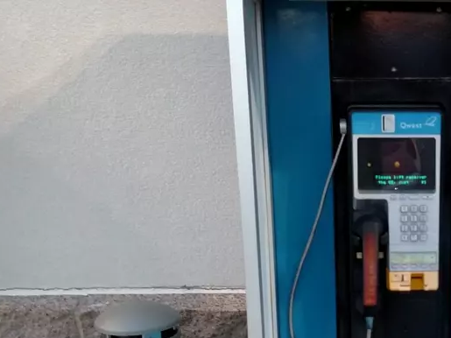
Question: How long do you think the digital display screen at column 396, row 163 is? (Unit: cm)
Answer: 16.0 centimetres or so.

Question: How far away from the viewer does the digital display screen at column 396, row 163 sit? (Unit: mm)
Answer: It's roughly 2327 millimetres from the lens.

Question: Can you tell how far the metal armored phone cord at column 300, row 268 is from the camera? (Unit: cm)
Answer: About 247.6 centimetres.

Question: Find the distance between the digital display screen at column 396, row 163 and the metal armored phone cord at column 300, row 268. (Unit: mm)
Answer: Best guess: 327 millimetres.

